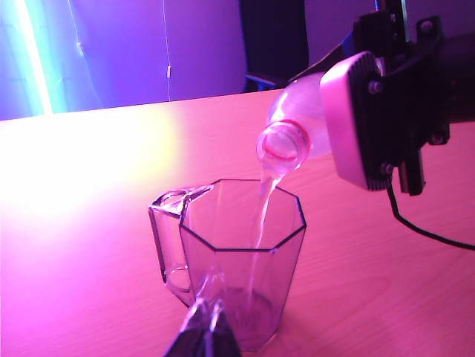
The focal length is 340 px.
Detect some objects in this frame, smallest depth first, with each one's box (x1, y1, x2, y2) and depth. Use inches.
- clear plastic pitcher: [149, 180, 306, 351], 9.9 in
- neon light tube: [15, 0, 53, 115], 61.2 in
- black office chair: [240, 0, 309, 92], 68.1 in

